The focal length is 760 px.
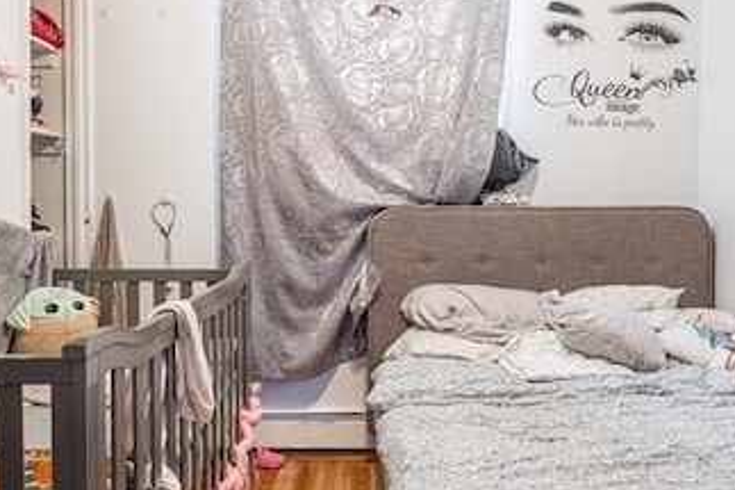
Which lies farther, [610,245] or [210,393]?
[610,245]

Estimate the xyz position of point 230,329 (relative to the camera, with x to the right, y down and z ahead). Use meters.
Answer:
(-0.42, 0.26, 2.34)

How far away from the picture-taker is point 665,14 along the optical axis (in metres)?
3.10

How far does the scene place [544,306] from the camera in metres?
2.77

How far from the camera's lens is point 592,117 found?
314cm

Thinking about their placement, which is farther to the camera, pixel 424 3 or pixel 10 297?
pixel 424 3

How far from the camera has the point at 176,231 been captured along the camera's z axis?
10.4 feet

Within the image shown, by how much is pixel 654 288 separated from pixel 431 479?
5.46 ft

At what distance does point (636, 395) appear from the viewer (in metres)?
2.24

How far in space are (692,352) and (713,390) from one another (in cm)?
28

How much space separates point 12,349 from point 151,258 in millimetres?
945

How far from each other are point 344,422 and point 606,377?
1.23 metres

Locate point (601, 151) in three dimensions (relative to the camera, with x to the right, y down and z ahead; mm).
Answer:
(992, -395, 3155)

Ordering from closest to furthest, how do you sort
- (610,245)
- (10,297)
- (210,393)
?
(210,393) → (10,297) → (610,245)

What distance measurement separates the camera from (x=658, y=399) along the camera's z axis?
2184 mm

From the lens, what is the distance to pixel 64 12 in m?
3.05

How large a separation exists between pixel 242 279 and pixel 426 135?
40.5 inches

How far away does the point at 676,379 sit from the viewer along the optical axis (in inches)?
90.8

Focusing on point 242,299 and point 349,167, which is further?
point 349,167

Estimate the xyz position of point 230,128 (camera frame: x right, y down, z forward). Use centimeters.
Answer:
(-55, -47, 305)

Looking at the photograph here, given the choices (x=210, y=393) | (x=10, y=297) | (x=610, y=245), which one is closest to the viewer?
(x=210, y=393)

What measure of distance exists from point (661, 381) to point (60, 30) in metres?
2.59

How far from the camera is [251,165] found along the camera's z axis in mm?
3052
